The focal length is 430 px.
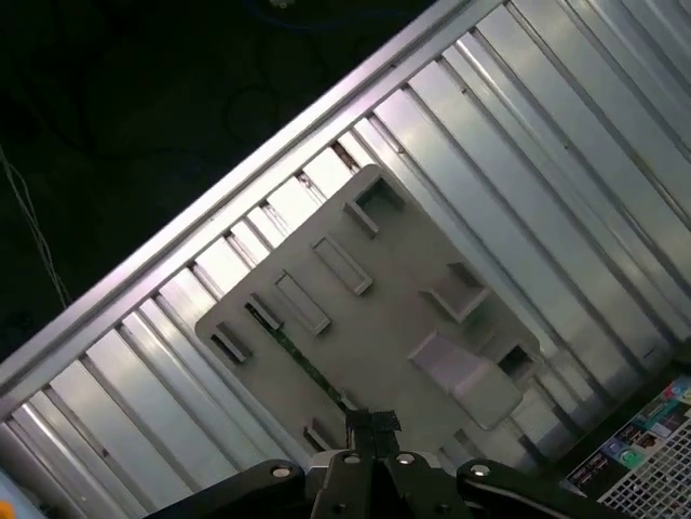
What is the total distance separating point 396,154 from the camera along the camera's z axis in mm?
371

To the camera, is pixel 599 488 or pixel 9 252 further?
pixel 9 252

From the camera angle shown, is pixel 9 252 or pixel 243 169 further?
pixel 9 252

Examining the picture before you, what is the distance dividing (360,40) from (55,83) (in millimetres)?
848

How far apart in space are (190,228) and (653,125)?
416 millimetres

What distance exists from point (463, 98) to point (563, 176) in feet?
0.364

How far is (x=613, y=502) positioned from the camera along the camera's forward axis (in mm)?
305

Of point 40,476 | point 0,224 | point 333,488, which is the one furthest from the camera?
point 0,224

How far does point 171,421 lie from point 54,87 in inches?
47.19

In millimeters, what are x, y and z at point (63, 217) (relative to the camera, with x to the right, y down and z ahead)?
(-778, -129, 1165)

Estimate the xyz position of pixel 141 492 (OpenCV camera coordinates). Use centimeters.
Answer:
(-17.3, 19.3, 35.9)

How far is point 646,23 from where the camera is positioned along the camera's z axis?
1.227 ft

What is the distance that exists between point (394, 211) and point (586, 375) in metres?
0.222

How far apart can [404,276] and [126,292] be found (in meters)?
0.235

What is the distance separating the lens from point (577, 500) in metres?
0.096

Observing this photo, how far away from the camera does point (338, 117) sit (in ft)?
1.206

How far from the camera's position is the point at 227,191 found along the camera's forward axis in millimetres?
362

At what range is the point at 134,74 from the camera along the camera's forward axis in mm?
1166

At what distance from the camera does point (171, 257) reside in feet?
1.186

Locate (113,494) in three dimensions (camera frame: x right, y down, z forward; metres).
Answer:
(-0.196, 0.194, 0.357)

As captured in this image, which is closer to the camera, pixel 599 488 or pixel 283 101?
pixel 599 488

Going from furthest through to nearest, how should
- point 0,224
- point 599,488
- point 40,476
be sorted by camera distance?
1. point 0,224
2. point 40,476
3. point 599,488

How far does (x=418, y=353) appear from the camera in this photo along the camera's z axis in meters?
0.355
